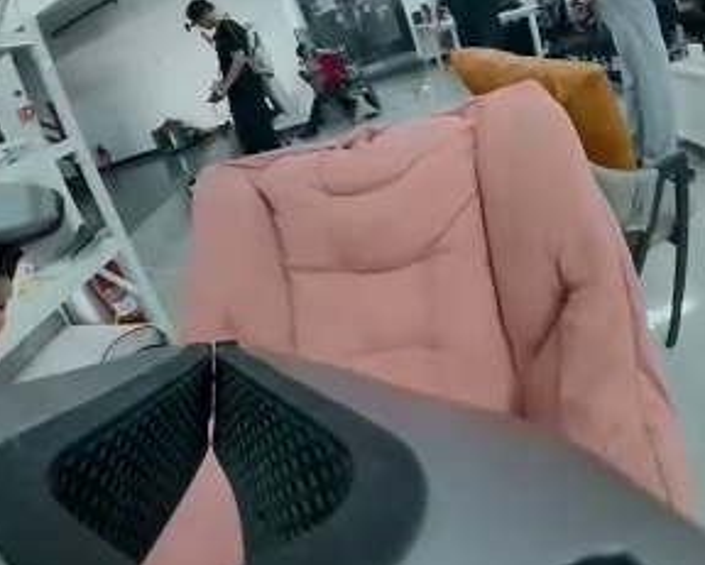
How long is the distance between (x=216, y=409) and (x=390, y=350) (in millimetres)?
569

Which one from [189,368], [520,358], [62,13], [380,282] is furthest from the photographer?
[62,13]

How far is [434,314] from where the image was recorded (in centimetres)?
64.0

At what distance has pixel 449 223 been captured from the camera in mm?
614

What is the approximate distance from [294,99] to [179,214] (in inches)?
95.11

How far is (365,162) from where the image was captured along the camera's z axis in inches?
23.62

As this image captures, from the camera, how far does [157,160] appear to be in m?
4.252

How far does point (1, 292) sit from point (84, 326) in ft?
5.702

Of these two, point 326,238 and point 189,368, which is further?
point 326,238

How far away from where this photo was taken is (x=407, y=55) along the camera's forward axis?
16.575ft

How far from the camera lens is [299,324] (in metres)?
0.668

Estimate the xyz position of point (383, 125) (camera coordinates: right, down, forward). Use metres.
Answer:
(0.065, -0.265, 0.626)

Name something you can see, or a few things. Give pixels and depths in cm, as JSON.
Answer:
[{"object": "chair", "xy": [412, 233], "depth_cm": 62.1}]

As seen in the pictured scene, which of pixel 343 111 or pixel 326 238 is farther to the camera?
pixel 343 111

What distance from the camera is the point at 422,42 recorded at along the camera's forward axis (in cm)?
496.9

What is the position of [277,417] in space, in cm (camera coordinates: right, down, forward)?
(-1.7, 3.4, 9.4)

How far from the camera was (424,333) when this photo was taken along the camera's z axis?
25.45 inches

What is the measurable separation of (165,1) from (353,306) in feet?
16.108
